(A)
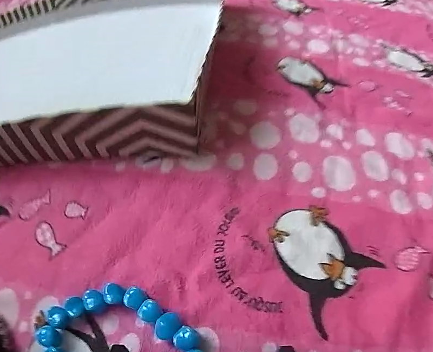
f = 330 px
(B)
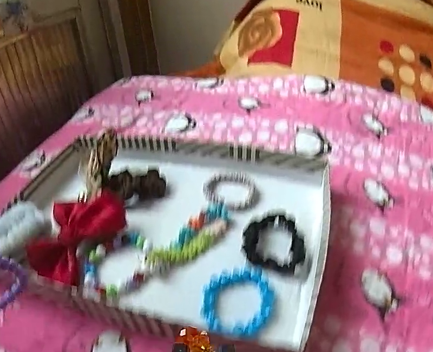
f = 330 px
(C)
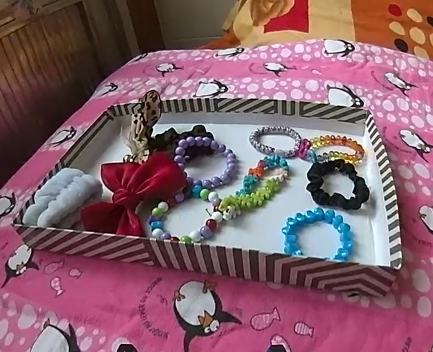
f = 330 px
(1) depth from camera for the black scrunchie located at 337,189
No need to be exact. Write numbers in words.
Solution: Thirty centimetres.
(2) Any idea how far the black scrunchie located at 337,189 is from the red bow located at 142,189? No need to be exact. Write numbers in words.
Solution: Eighteen centimetres.
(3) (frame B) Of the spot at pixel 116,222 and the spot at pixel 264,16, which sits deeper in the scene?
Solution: The spot at pixel 264,16.
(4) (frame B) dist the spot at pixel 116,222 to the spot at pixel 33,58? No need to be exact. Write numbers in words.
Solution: Fifty centimetres.
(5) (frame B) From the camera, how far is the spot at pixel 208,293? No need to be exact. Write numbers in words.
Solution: Twenty-five centimetres.
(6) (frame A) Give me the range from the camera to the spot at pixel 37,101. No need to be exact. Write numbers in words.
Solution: Twenty-two centimetres.
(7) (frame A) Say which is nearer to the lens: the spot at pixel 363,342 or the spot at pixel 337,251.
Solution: The spot at pixel 363,342.
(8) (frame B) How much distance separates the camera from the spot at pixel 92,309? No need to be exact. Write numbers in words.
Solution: Twenty-three centimetres.
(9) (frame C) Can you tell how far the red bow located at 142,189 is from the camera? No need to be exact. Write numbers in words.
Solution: Thirty centimetres.
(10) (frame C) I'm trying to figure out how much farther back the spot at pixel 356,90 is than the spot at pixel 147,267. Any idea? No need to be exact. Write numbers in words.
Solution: Nineteen centimetres.
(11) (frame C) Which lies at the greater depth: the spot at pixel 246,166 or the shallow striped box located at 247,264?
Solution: The spot at pixel 246,166.
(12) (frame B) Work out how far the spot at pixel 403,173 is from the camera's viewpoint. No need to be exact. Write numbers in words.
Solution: Thirty-eight centimetres.
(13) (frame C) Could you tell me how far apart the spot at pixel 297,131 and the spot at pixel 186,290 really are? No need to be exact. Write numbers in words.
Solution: Twenty-four centimetres.
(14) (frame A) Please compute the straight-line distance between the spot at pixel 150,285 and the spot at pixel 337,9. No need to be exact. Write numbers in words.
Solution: Thirty-two centimetres.
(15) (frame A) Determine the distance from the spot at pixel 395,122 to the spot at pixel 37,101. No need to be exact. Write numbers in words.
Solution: Twenty-five centimetres.
